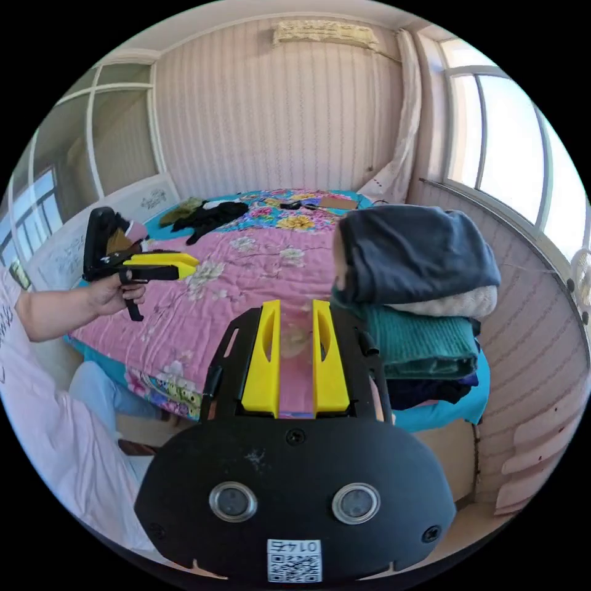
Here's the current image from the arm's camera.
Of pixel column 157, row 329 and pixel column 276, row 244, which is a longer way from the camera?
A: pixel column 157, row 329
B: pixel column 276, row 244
B
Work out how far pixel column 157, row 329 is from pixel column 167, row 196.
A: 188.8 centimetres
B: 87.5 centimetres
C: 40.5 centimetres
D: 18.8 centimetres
A
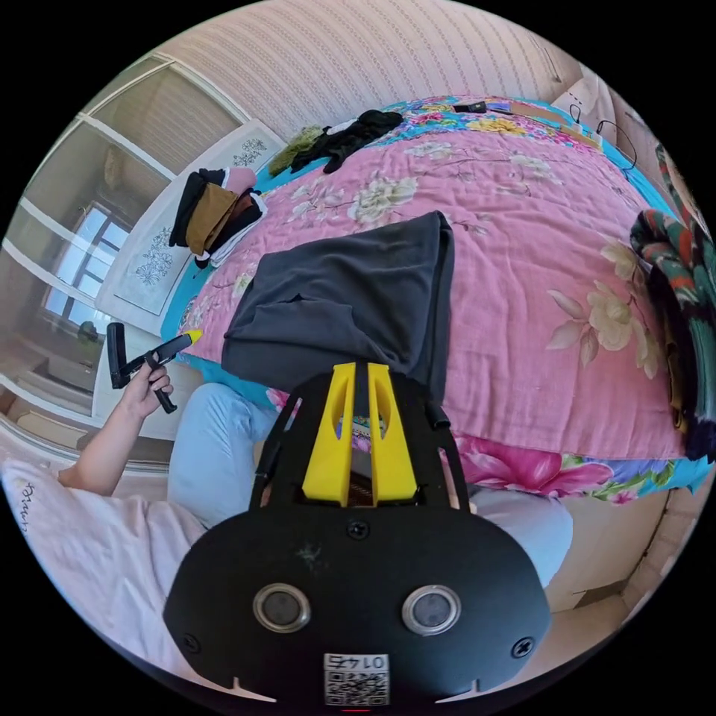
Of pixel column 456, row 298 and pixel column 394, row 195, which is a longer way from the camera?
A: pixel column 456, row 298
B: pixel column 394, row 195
B
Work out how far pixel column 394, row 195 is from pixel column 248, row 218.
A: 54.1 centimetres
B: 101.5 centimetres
A
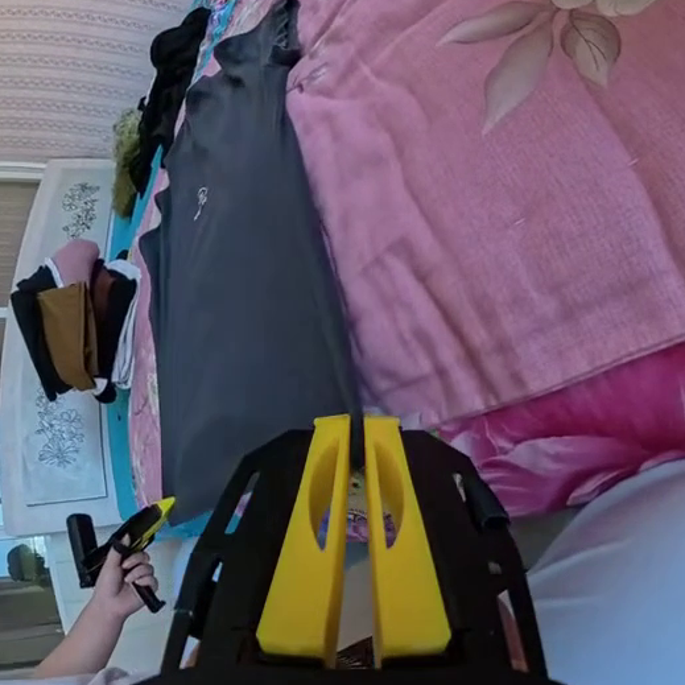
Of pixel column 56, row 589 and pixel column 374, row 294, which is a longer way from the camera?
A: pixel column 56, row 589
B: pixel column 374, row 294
A
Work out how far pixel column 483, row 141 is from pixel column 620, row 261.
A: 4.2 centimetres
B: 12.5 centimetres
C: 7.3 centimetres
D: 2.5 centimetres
C
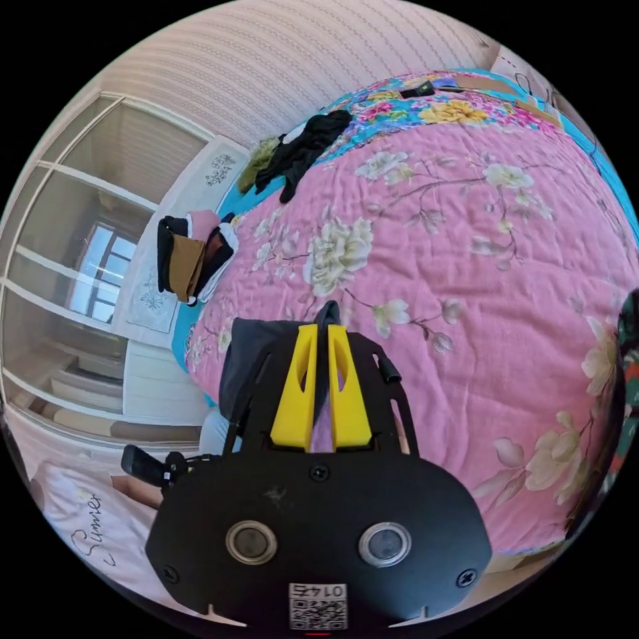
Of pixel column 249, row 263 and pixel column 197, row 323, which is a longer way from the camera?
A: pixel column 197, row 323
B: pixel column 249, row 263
A
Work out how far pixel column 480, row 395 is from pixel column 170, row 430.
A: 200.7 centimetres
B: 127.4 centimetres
A
